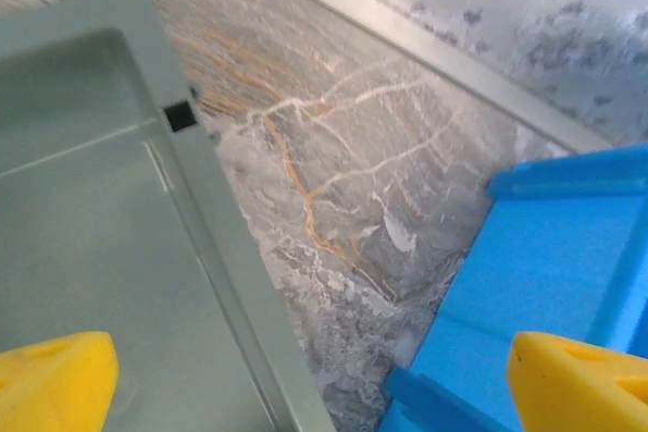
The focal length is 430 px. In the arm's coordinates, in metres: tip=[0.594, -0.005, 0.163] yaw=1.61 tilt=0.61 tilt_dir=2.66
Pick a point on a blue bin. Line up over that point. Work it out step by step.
Blue bin: pixel (528, 260)
Spot straight below the gripper: (283, 332)
Gap right in the image ≈ 0.148 m
Gap up in the image ≈ 0.010 m
Image right, in the arm's axes = (cos(yaw), sin(yaw)) = (cos(1.61), sin(1.61)) = (-0.039, 0.999)
Image up, in the arm's axes = (-sin(yaw), cos(yaw)) = (-0.999, -0.039)
Move = gap right * image right + gap up * image up = 0.148 * (-0.039, 0.999) + 0.010 * (-0.999, -0.039) = (-0.016, 0.147) m
Goal = tip + move = (0.594, -0.005) + (-0.016, 0.147) = (0.578, 0.142) m
Length of the move = sqrt((-0.016)^2 + 0.147^2) = 0.148 m
Lined up before moving (within 0.02 m)? 0.148 >= 0.02, so no
